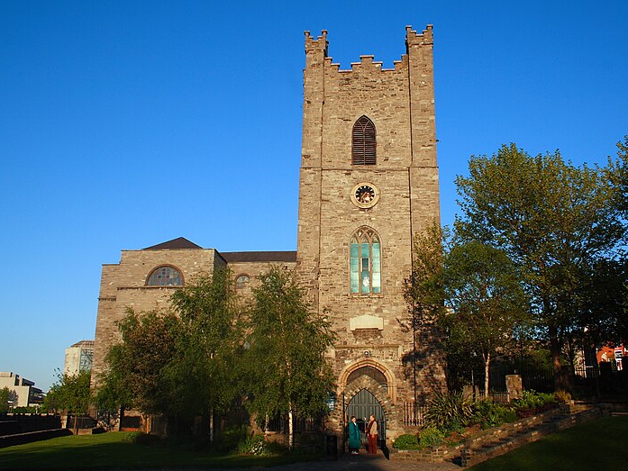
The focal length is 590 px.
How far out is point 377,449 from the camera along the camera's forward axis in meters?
25.4

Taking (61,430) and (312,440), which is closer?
(312,440)

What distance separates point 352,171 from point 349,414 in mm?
12282

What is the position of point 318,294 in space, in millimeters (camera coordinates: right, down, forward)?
(222, 2912, 28935)

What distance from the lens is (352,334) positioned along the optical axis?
28.4 m

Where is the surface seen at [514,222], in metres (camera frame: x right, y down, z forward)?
(9.27, -0.58, 27.22)

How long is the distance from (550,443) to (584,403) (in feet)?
19.7

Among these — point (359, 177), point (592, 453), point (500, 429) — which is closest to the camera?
point (592, 453)

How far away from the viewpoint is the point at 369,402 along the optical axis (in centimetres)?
2766

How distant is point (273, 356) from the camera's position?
23.6 meters

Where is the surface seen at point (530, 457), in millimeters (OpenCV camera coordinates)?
(6039, 6213, 16508)

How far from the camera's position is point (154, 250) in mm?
39795

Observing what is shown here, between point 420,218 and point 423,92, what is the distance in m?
7.38

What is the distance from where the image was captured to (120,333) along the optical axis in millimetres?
37383

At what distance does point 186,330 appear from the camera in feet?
96.9

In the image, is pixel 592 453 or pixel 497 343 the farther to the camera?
pixel 497 343

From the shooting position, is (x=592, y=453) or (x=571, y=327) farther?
(x=571, y=327)

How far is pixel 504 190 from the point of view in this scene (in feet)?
89.7

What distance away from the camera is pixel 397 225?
29948 millimetres

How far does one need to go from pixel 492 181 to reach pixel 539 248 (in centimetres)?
386

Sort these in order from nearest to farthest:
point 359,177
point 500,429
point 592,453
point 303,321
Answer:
point 592,453 → point 500,429 → point 303,321 → point 359,177

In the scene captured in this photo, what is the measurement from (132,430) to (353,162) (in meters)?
20.6

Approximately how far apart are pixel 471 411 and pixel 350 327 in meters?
7.52
